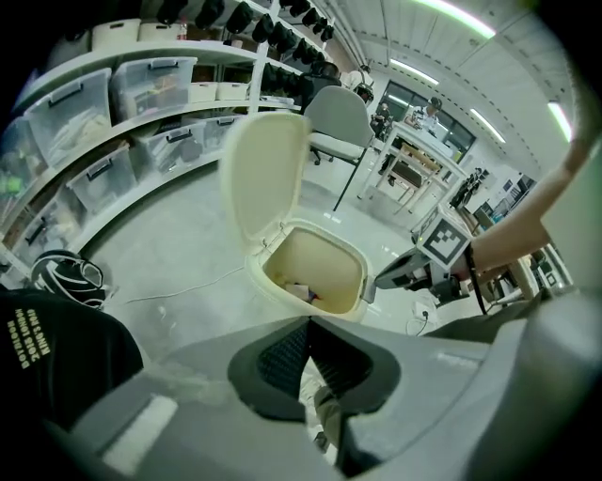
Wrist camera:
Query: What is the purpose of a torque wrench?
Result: A torque wrench is used to tighten a fastener to a specified torque.
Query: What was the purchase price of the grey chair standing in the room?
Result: Cannot be determined from the photo.
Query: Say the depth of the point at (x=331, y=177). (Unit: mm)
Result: 1523
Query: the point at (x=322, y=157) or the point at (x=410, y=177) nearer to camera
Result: point at (x=410, y=177)
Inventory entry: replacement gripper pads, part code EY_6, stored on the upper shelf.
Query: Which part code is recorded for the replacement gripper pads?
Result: The recorded part code is EY_6.
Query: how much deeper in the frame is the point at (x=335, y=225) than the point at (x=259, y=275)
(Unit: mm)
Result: 771
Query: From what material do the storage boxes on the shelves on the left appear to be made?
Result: Clear plastic.
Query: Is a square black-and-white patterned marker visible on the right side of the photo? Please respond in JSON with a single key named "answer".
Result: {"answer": "yes"}
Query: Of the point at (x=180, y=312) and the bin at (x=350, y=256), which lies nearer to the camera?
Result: bin at (x=350, y=256)
